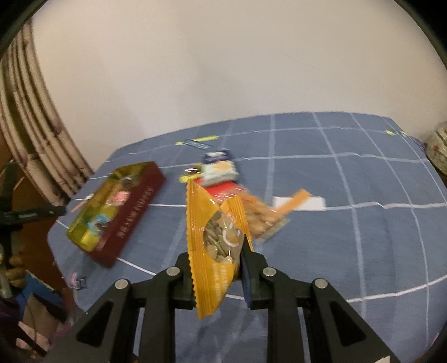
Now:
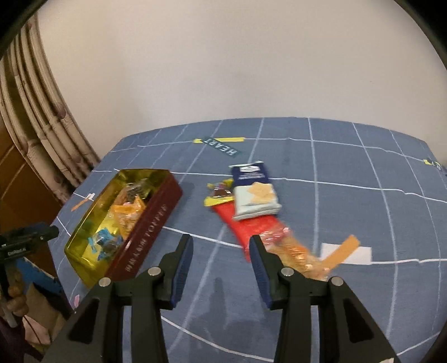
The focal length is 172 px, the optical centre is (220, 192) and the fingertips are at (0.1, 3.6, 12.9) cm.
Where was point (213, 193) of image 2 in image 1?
[188, 174]
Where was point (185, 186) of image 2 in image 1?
[168, 174]
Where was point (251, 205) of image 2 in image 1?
[213, 174]
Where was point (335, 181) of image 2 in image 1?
[290, 154]
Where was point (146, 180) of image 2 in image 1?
[137, 174]
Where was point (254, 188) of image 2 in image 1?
[217, 164]
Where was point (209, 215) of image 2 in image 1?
[184, 190]
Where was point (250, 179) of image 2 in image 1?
[216, 160]
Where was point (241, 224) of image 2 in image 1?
[207, 190]
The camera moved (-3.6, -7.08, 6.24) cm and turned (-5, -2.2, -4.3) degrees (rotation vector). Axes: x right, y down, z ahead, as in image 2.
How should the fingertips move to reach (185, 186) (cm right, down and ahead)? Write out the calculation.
Match in image 1: (168, 174)
Lens distortion: small
Without the rotation = (168, 174) rotated by (5, 2.2, 4.3) degrees = (177, 155)
Shift in y = 155 - 186 = -31 px
Pixels from centre = 155 - 192 = -37 px
Depth = (focal length × move down - pixels from centre × move ahead) / shift = (172 × (-7.08) - (-37) × 6.24) / (-31) = (-1217.76 - (-230.88)) / (-31) = -986.88 / (-31) = 31.8 cm
Right of the camera ≈ -6.4 cm
Down from the camera ≈ -1.3 cm
Offset = (right, down, depth) - fingertips = (-6.4, -1.3, 31.8) - (0.1, 3.6, 12.9) = (-6.5, -4.9, 18.9) cm
Between the fingers? no
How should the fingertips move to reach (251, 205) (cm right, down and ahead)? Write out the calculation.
Match in image 1: (213, 174)
Lens distortion: small
Without the rotation = (213, 174) rotated by (5, 2.2, 4.3) degrees = (222, 158)
Shift in y = 158 - 205 = -47 px
Pixels from centre = 158 - 192 = -34 px
Depth = (focal length × move down - pixels from centre × move ahead) / shift = (172 × (-7.08) - (-34) × 6.24) / (-47) = (-1217.76 - (-212.16)) / (-47) = -1005.6 / (-47) = 21.4 cm
Right of the camera = (x - centre x) × depth / focal length = (251 - 220) × 21.4 / 172 = 3.9 cm
Down from the camera = (y - centre y) × depth / focal length = (205 - 192) × 21.4 / 172 = 1.6 cm
Offset = (right, down, depth) - fingertips = (3.9, 1.6, 21.4) - (0.1, 3.6, 12.9) = (3.8, -2.0, 8.5) cm
Between the fingers? no
